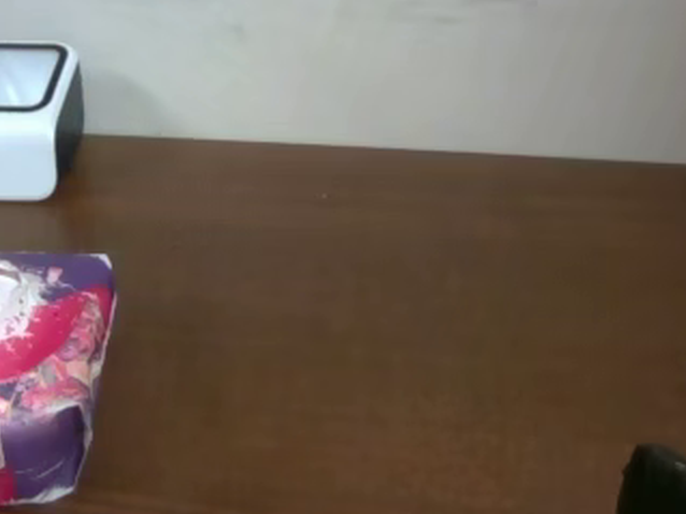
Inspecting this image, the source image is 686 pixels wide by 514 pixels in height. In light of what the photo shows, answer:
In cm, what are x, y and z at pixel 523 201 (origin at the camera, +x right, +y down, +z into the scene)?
(13.8, -4.4, 56.3)

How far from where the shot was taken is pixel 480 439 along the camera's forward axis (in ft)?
1.126

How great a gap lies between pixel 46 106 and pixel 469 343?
0.341m

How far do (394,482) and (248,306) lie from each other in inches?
5.72

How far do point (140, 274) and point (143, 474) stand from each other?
16.1 cm

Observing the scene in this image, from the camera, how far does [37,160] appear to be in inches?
19.11

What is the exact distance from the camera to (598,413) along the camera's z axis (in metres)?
0.366

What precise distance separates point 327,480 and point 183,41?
409 millimetres

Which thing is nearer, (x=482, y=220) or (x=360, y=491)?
(x=360, y=491)

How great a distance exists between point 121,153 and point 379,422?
36.3 centimetres

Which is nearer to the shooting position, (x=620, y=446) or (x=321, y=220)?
(x=620, y=446)

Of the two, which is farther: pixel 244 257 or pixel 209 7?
pixel 209 7

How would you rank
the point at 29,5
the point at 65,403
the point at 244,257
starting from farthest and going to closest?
the point at 29,5 → the point at 244,257 → the point at 65,403

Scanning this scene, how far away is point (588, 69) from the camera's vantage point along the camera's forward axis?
596mm

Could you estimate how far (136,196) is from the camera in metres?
0.524

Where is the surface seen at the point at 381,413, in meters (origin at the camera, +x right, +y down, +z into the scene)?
(0.018, 0.077, 0.352)

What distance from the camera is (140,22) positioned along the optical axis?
569 millimetres

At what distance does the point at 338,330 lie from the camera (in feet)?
1.331

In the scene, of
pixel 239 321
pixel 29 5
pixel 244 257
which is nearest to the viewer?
pixel 239 321

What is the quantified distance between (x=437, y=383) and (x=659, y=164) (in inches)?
14.97

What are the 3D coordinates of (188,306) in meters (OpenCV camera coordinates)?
(-0.093, 0.030, 0.411)

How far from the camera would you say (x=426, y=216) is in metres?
0.530

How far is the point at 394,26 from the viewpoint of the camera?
57.5 cm
